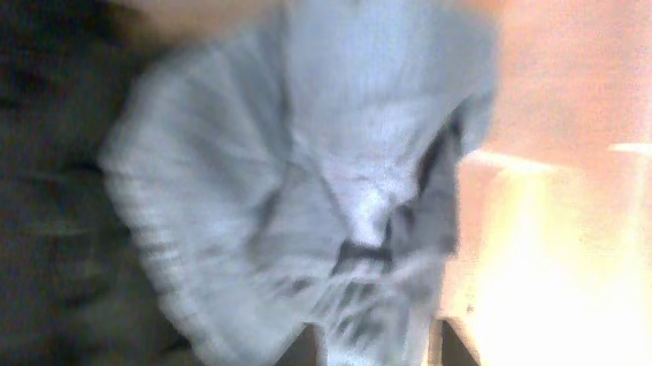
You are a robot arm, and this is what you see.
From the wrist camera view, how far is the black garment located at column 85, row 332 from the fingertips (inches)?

Measured from the fingertips, the black garment located at column 85, row 332 is 7.5 inches away.

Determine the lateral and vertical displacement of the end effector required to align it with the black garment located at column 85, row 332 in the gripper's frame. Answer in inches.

To line the gripper up with the black garment located at column 85, row 332 in its own frame, it should move 6.0 inches left and 3.0 inches down.

